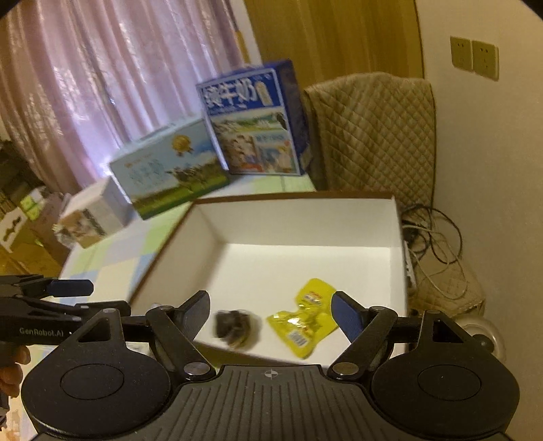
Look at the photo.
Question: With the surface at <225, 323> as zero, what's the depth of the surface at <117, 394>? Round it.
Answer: -0.30 meters.

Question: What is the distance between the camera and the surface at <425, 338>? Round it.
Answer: 0.06 meters.

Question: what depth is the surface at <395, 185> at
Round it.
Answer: 0.75 meters.

